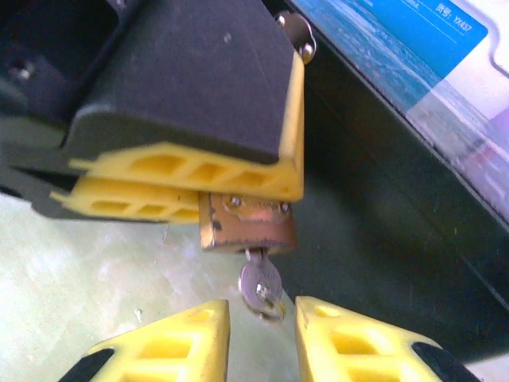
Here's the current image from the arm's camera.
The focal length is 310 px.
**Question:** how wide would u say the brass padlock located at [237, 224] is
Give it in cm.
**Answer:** 1.5 cm

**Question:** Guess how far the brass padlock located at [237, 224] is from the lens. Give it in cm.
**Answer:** 8.4 cm

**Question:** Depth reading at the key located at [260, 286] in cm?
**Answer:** 9.1 cm

